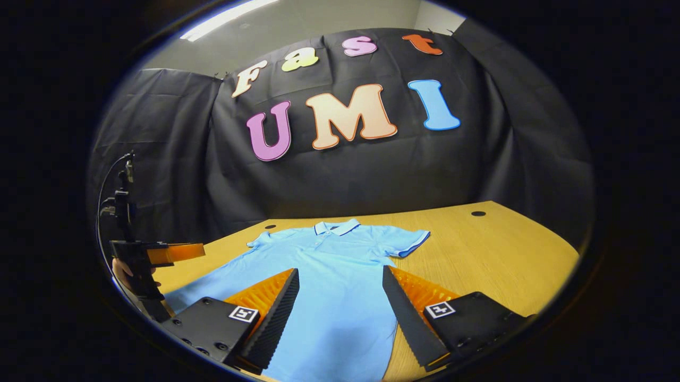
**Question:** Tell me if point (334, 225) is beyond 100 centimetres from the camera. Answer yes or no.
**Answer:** No.

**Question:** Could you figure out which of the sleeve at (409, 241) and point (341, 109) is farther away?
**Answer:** point (341, 109)

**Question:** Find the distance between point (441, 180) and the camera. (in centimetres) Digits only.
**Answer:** 59.9

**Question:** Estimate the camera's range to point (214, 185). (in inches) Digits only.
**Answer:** 34.5

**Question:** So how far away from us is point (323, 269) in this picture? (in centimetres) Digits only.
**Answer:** 32.9

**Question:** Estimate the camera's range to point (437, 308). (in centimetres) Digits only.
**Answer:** 6.1

